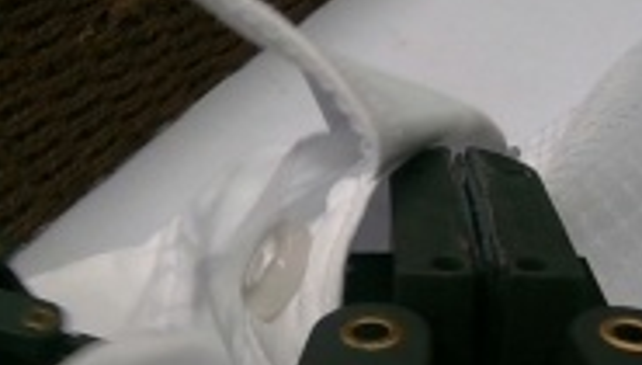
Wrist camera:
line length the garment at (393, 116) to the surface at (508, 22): 30.1 cm
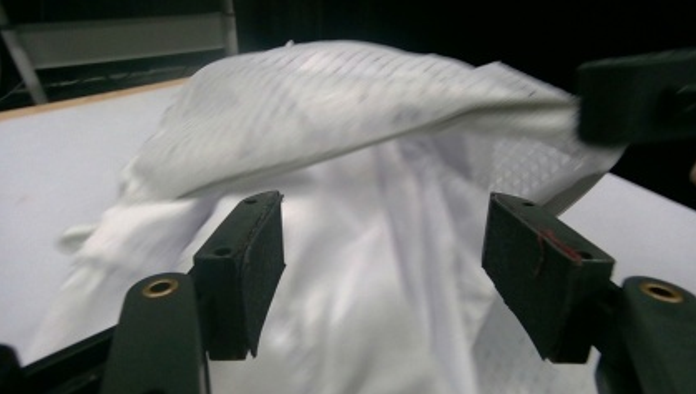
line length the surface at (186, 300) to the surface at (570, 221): 31.2 cm
